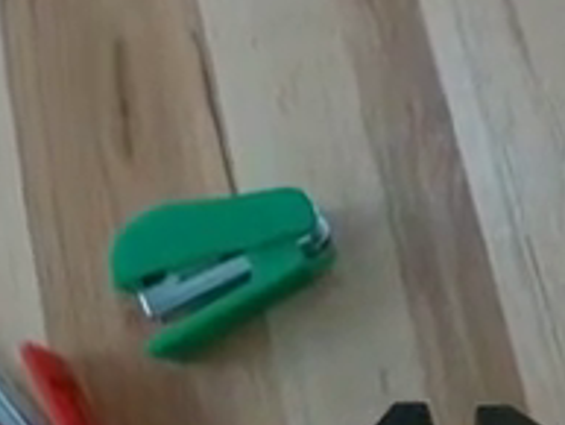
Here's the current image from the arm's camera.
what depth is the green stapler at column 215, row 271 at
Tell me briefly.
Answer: Somewhere near 6.8 inches.
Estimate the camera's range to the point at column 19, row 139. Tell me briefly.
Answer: Its depth is about 8.1 inches.
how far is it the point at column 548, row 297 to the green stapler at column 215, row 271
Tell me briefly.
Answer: I'd say 2.4 inches.
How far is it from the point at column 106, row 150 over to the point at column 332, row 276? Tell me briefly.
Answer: Looks like 2.2 inches.
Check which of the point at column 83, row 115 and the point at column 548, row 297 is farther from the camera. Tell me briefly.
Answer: Looks like the point at column 83, row 115.
